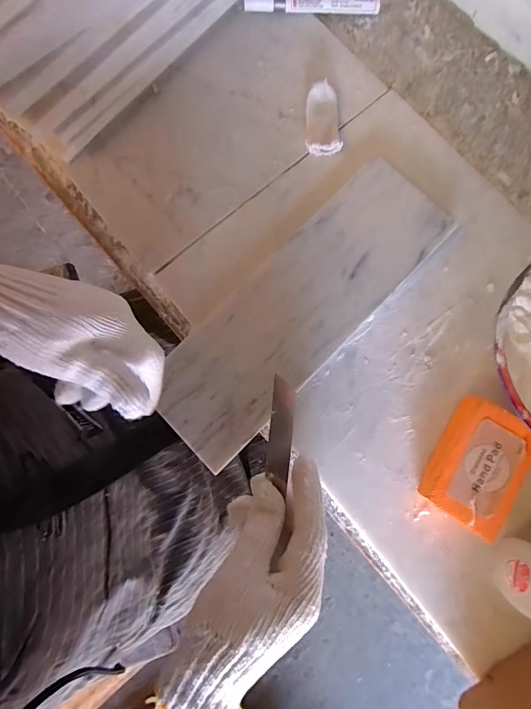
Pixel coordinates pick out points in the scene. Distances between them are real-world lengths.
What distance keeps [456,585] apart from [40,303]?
375 mm

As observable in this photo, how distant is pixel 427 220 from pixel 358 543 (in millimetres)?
292

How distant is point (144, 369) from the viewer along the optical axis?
0.28 m

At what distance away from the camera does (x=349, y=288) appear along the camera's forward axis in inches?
12.79

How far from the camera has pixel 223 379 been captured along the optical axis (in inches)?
12.91

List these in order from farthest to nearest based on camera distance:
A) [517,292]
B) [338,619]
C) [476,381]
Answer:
[338,619] > [476,381] > [517,292]

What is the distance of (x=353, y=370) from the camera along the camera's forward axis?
13.01 inches

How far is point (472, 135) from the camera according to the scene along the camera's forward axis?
0.35 m

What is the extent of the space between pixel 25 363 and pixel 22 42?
0.811ft

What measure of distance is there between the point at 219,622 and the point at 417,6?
0.58m

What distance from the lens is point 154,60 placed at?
13.71 inches

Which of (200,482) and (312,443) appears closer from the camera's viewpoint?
(312,443)

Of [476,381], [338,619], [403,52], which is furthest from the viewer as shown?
[338,619]

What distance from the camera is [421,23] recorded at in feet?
1.18

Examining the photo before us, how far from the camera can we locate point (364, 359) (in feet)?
1.08

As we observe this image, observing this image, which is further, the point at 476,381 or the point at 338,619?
the point at 338,619

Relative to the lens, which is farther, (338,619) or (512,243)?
(338,619)

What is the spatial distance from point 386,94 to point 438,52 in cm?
8.4

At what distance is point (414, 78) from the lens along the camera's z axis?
0.36 metres

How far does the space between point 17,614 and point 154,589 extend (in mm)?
127

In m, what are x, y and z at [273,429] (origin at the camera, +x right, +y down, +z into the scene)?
(0.007, 0.052, 0.277)

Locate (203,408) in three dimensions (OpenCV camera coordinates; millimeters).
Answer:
(-51, 44, 330)

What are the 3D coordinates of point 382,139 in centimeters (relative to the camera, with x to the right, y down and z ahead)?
(11.4, -20.8, 33.5)
